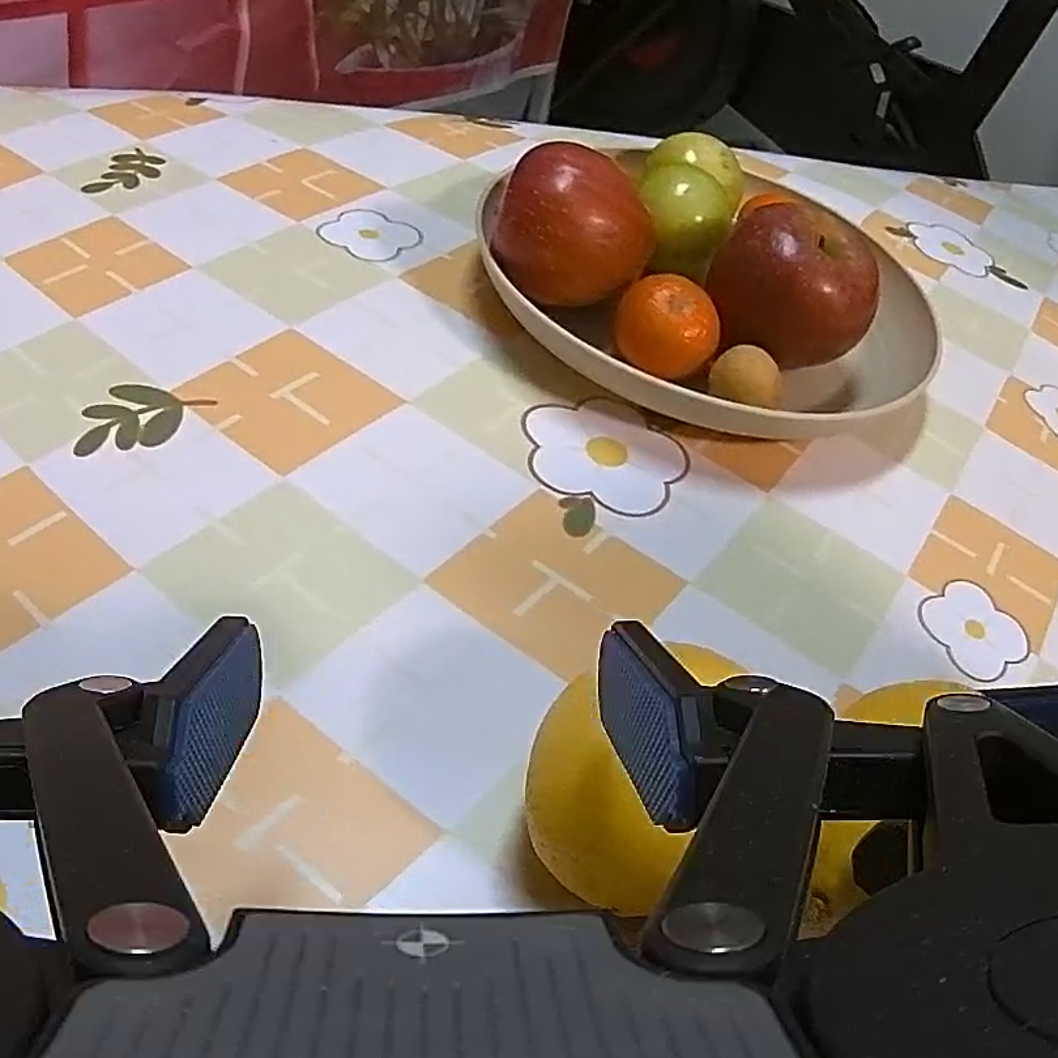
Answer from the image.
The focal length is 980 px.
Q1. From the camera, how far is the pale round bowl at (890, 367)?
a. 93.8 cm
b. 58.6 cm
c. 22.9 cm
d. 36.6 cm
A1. d

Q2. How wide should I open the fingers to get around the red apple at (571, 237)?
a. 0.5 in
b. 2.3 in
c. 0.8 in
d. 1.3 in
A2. b

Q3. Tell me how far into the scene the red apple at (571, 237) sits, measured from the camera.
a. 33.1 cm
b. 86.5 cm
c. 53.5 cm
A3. a

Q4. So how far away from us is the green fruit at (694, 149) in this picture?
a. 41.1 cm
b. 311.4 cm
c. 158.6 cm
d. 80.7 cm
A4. a

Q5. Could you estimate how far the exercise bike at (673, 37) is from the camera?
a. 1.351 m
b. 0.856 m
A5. a

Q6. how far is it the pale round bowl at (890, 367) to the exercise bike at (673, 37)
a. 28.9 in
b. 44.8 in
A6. b

